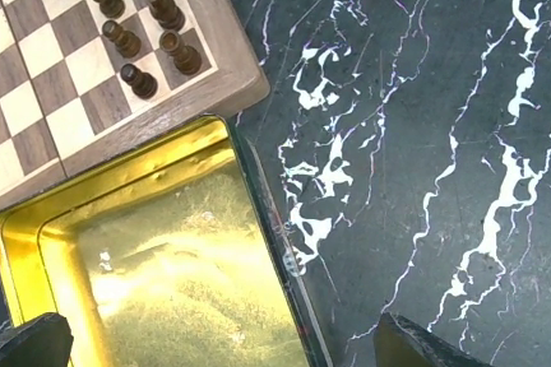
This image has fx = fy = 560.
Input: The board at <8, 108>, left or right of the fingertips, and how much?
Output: left: 15.5 cm
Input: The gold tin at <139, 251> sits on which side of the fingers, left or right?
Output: left
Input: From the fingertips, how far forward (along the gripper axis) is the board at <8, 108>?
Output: about 24.6 cm
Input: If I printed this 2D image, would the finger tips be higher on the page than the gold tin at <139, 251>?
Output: no
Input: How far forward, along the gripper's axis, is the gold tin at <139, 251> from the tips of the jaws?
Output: about 16.3 cm
